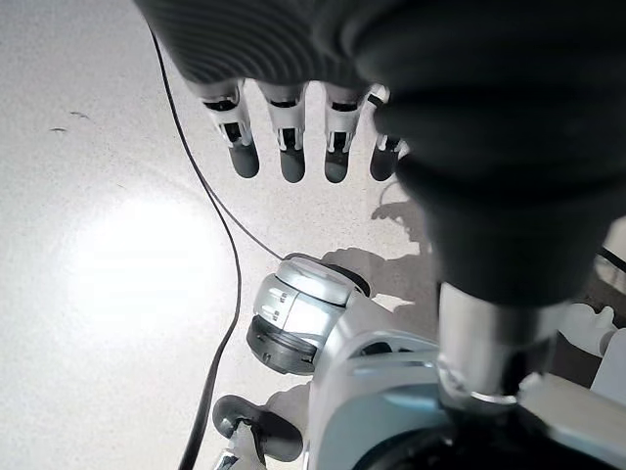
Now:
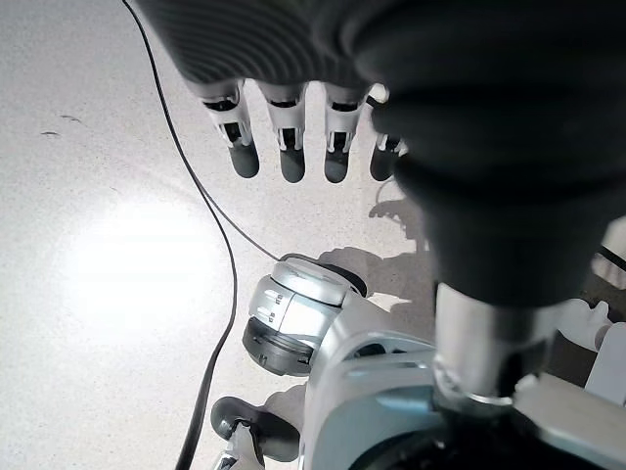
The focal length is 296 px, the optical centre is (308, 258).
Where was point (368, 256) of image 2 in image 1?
[371, 257]
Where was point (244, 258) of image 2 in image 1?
[248, 257]
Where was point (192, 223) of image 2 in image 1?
[197, 221]
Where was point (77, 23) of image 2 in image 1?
[87, 20]
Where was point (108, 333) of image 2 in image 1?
[112, 329]
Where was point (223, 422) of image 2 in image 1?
[225, 420]
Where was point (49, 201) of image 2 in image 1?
[56, 197]
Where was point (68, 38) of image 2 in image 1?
[78, 36]
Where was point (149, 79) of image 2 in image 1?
[157, 77]
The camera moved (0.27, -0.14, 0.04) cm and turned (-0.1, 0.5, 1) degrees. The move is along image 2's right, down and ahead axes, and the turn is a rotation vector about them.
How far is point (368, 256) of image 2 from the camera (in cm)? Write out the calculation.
In image 1: (371, 257)
Lens distortion: small
With the camera's turn undone = (371, 257) rotated by (0.1, -0.5, -1) degrees = (368, 255)
Shift in y = 255 - 256 = -1 px, too small to triangulate
Depth ≈ 60.1 cm
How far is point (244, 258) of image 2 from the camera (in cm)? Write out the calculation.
In image 1: (248, 257)
Lens distortion: small
With the camera's turn undone = (248, 257) rotated by (0.1, -0.5, -1) degrees = (245, 258)
Shift in x = 245 - 244 = 1 px, too small to triangulate
Depth ≈ 58.6 cm
